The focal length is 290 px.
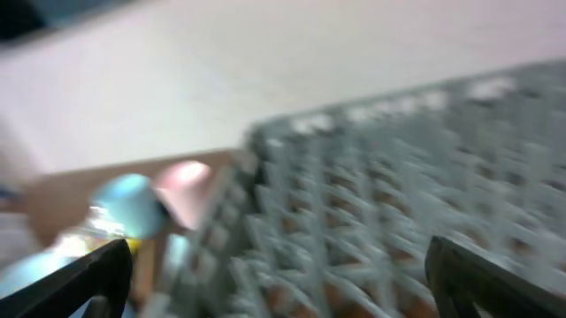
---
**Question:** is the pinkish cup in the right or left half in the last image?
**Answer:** Left.

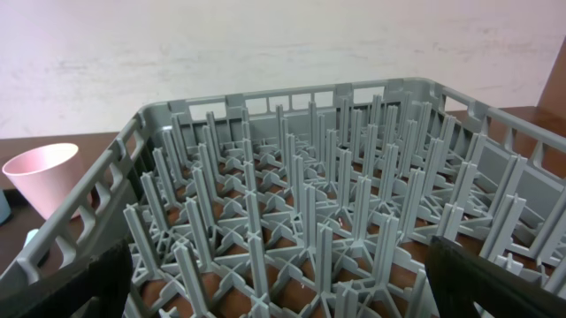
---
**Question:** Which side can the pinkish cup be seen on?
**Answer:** Left.

